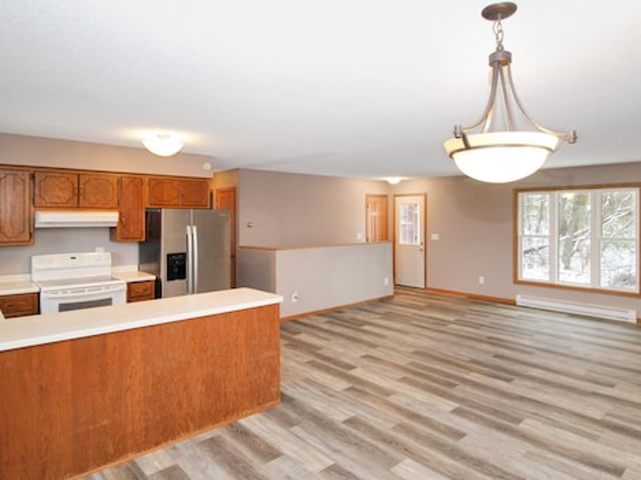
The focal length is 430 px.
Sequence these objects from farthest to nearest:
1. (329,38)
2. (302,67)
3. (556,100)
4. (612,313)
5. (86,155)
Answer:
(612,313)
(86,155)
(556,100)
(302,67)
(329,38)

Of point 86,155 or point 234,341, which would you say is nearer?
point 234,341

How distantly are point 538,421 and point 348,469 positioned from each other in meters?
1.54

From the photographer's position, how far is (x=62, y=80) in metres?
2.78

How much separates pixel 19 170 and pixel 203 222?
6.01 feet

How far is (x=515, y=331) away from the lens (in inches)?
216

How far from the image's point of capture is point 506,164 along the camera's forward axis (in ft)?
4.95

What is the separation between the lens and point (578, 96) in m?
2.78

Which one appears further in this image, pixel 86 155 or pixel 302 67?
pixel 86 155

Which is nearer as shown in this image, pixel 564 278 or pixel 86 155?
pixel 86 155

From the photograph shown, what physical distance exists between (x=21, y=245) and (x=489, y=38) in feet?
15.8

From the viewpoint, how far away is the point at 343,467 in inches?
102

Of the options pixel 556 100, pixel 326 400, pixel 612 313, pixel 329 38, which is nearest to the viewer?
pixel 329 38

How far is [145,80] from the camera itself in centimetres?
274

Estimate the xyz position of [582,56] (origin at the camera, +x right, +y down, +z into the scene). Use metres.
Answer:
(1.37, -0.96, 2.13)

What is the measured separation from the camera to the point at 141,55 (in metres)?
2.34

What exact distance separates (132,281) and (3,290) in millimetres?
1090

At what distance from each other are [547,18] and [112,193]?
4673mm

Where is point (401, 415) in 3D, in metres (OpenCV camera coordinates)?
(0.64, 1.36, 3.22)

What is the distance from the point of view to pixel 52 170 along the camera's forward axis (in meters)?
4.74

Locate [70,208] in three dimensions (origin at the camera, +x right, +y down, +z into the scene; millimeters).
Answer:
(-2629, -328, 4801)

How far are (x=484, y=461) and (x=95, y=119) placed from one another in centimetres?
397

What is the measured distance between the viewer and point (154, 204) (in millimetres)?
5315
